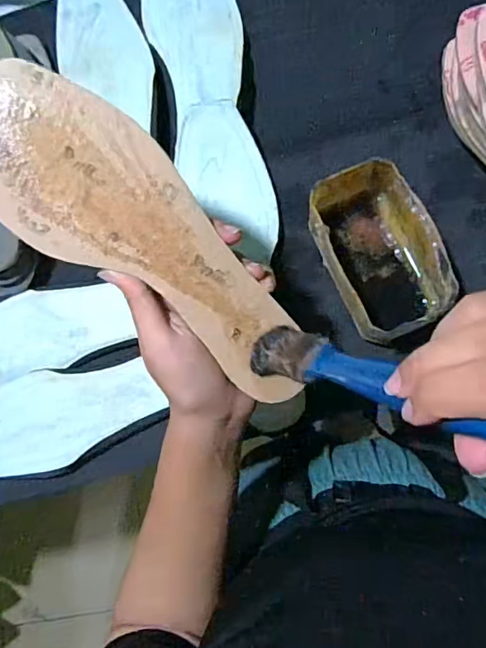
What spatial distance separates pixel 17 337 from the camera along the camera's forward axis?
1.489 feet

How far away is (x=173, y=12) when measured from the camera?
478mm

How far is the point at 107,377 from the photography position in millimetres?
437

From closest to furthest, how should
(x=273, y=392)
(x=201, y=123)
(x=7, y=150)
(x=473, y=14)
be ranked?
1. (x=7, y=150)
2. (x=273, y=392)
3. (x=473, y=14)
4. (x=201, y=123)

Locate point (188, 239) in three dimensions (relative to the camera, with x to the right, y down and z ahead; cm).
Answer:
(-3.0, -4.7, 28.1)

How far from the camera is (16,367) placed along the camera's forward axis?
453mm

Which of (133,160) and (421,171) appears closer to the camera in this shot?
(133,160)

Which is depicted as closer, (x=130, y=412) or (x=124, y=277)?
(x=124, y=277)

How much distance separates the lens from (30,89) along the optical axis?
0.833 ft

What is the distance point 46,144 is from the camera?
0.259 metres

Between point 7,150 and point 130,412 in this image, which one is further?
point 130,412

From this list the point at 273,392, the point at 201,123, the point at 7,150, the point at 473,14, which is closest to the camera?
the point at 7,150

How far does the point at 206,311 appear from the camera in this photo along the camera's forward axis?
0.289 metres

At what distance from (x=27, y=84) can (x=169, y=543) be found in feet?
0.929

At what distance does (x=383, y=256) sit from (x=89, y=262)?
0.813 ft

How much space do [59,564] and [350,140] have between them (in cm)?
140.7

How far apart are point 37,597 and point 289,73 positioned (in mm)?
1451

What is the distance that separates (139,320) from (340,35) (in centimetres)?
36.7

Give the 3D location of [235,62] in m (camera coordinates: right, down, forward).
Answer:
(-0.007, -0.242, 0.470)

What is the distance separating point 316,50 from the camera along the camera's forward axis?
0.481 metres

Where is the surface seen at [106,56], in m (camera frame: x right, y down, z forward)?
(-0.129, -0.252, 0.481)

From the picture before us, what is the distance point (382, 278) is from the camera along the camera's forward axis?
1.376 ft

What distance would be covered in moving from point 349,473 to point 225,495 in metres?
0.138
